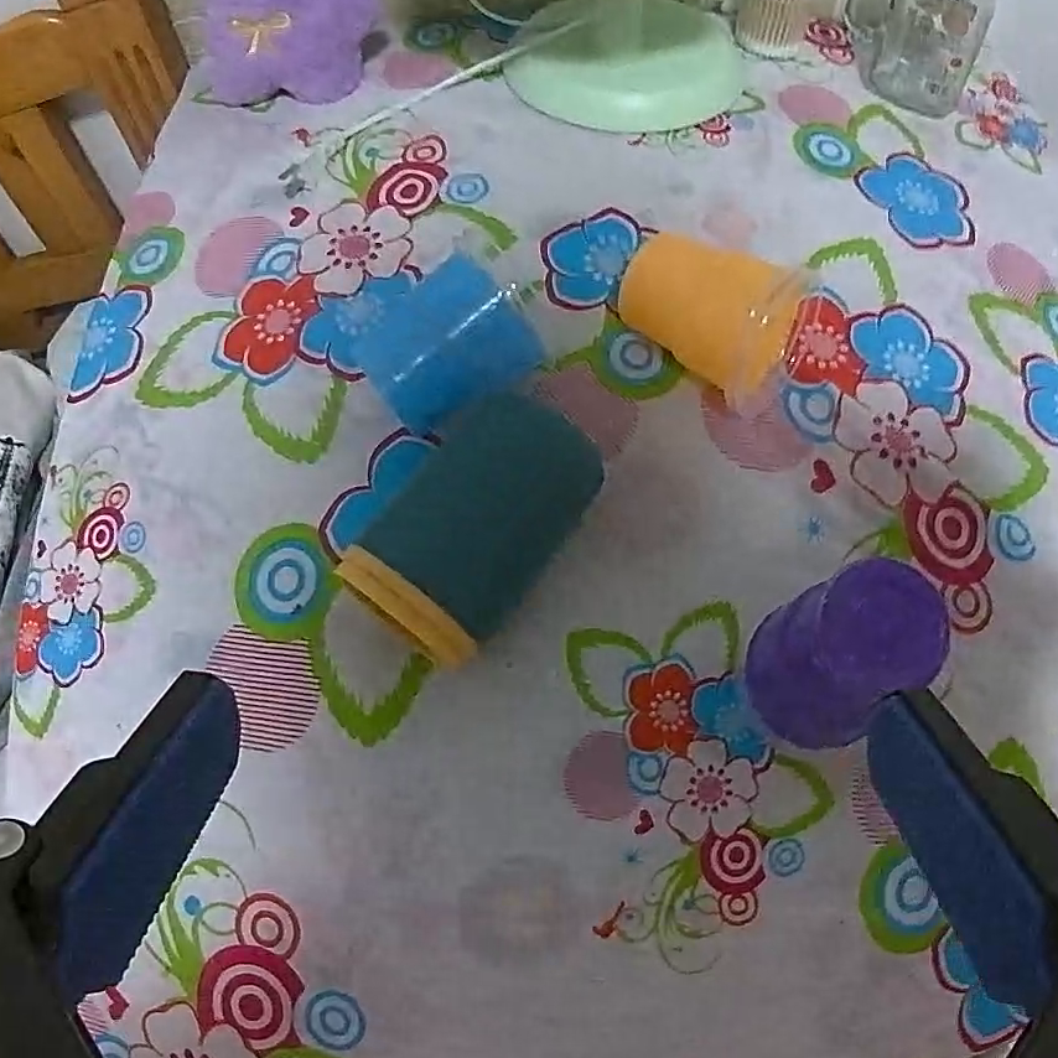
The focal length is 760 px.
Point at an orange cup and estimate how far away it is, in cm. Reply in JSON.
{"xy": [716, 310], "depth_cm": 32.9}
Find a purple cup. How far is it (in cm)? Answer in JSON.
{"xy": [854, 639], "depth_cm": 24.1}
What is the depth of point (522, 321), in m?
0.333
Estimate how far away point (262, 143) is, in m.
0.483
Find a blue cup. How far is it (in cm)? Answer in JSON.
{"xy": [449, 343], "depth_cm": 32.9}
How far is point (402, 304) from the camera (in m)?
0.340
